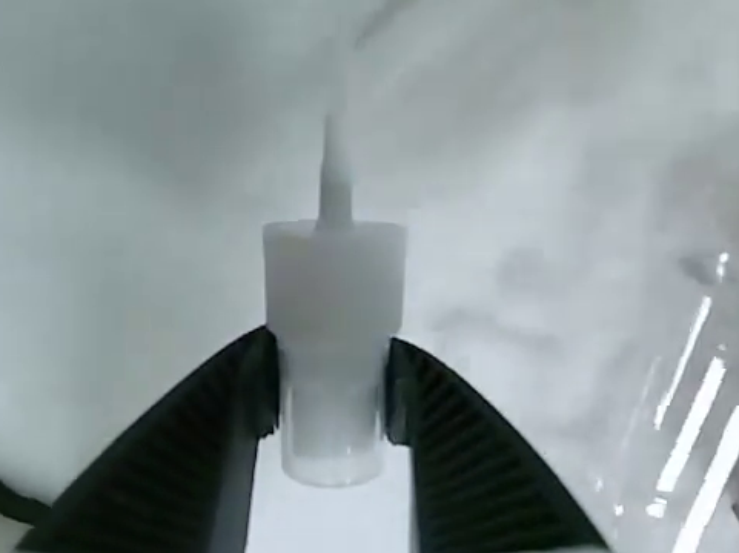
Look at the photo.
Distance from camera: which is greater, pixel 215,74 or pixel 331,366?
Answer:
Pixel 215,74
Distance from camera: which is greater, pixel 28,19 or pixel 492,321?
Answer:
Pixel 492,321
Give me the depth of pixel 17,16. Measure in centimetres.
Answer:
15.4 cm
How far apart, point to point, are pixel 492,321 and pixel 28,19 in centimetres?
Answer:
13.1 cm
